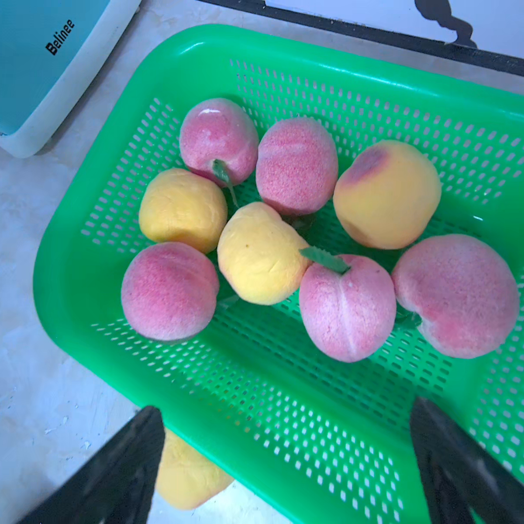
Project the fingertip-to-pink peach seen at [171, 282] vector onto the approach axis: how long is it? No need to be exact. Say it as you would aloud.
Answer:
one hundred eighteen millimetres
Tell me the sideways offset of the pink peach seen at [171, 282] relative to the end effector. No need to be exact. Say it as you would aloud.
Answer:
left: eighty-five millimetres
